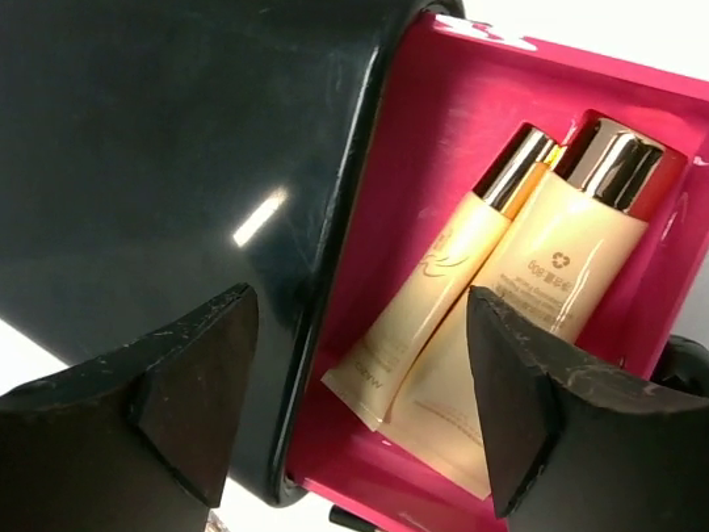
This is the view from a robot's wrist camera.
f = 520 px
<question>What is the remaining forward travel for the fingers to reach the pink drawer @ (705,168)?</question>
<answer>0.8 inches</answer>
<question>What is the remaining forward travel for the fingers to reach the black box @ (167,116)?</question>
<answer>2.3 inches</answer>
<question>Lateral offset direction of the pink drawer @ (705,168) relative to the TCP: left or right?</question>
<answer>Right</answer>
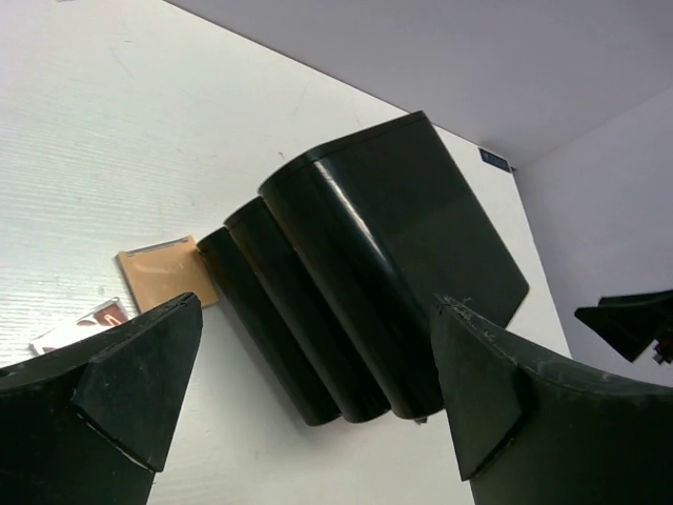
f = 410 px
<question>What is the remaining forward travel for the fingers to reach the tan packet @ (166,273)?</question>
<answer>5.2 inches</answer>
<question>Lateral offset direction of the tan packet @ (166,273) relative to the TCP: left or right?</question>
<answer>Left</answer>
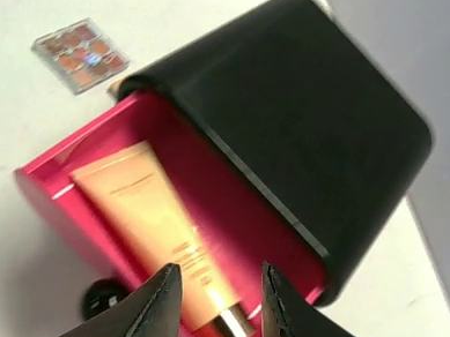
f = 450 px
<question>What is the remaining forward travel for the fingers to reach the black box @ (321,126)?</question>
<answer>6.8 inches</answer>
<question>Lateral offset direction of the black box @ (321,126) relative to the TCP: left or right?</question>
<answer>Right</answer>
